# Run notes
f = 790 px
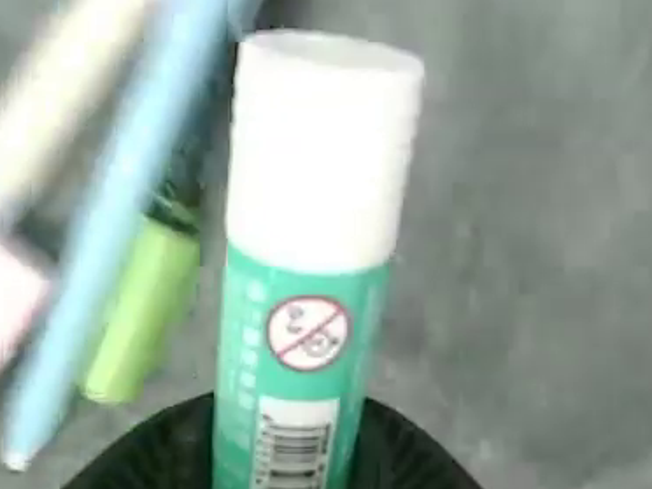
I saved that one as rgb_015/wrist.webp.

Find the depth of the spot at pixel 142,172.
Approximately 15.9 centimetres.

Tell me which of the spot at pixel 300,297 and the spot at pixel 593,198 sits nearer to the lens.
The spot at pixel 300,297 is closest.

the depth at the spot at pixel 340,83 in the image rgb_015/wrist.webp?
The spot at pixel 340,83 in the image rgb_015/wrist.webp sits about 8.6 centimetres away.

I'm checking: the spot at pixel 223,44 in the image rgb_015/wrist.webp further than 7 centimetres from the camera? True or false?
True

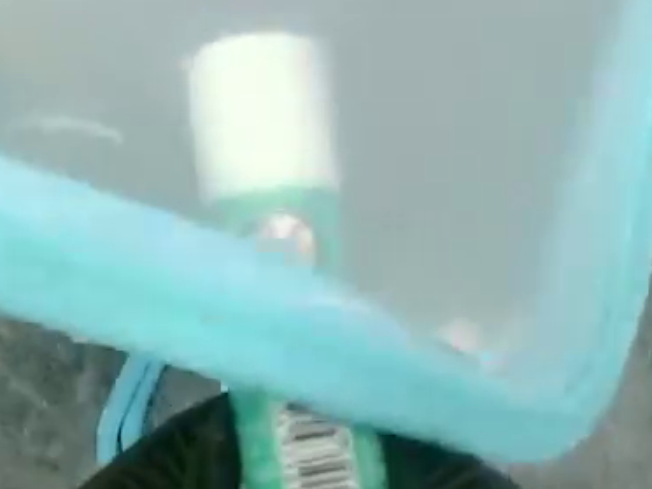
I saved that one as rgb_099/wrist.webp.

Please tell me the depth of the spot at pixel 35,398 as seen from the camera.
21.2 centimetres or so.

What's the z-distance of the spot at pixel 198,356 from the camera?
I'd say 9.7 centimetres.

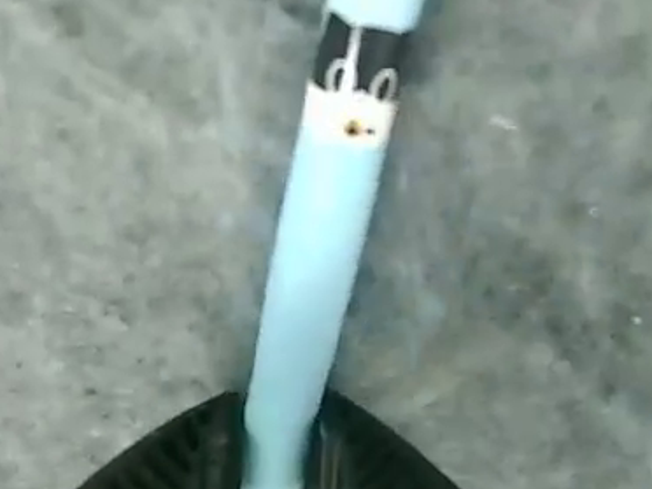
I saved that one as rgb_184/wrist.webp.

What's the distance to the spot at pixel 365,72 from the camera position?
Roughly 8.9 centimetres.

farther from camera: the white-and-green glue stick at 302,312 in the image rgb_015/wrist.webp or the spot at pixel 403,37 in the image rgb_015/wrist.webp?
That would be the spot at pixel 403,37 in the image rgb_015/wrist.webp.

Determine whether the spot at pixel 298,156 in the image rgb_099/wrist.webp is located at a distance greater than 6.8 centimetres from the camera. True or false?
True

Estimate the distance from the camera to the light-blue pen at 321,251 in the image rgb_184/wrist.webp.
Looks like 9.8 centimetres.

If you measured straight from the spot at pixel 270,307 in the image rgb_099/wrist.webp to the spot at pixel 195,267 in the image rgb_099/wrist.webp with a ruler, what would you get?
It comes to 1.1 centimetres.

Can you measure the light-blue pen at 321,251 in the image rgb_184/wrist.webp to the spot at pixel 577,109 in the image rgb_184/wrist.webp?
I get 3.7 centimetres.

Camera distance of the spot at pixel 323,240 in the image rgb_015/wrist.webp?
Maybe 9.4 centimetres.

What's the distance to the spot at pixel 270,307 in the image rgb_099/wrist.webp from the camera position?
That's 9.7 centimetres.

